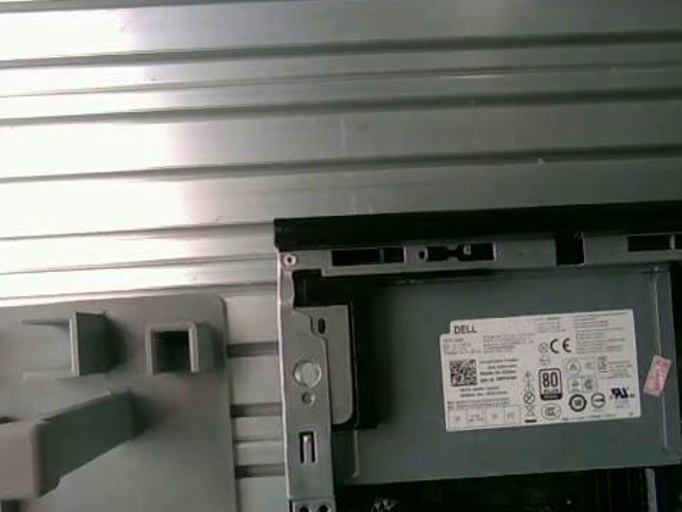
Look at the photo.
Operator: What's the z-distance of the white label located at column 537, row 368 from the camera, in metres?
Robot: 0.221
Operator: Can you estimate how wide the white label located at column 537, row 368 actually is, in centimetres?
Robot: 4.2
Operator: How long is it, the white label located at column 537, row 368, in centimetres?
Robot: 7.7
